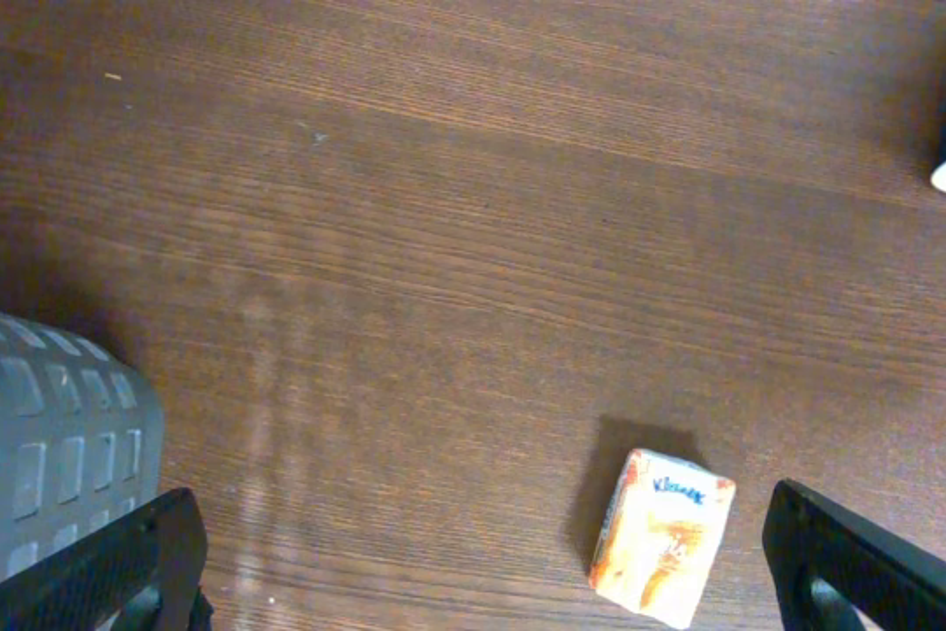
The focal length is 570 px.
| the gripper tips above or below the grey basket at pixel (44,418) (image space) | below |
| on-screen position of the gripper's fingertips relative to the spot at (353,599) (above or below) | above |
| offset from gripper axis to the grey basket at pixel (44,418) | 16.2 cm left, 5.1 cm down |
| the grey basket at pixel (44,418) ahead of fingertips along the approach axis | 9.7 cm |
